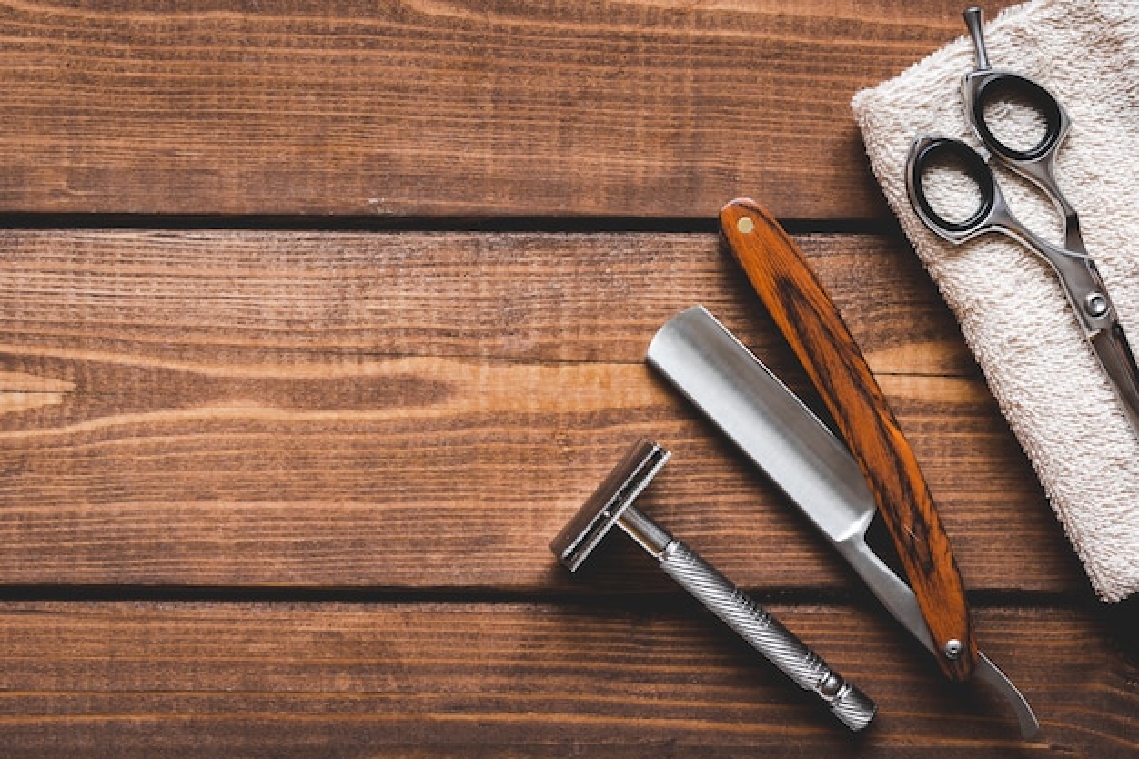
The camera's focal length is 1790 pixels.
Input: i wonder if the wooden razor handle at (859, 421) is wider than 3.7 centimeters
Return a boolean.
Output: False
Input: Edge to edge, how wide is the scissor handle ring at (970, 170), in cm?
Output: Roughly 2.8 centimeters
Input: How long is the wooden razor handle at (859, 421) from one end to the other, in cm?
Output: Roughly 14.5 centimeters
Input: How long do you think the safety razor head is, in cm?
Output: Roughly 4.1 centimeters
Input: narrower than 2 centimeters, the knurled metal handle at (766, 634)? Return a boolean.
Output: True
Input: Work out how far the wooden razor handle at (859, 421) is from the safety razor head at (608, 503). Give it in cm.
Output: Roughly 7.6 centimeters
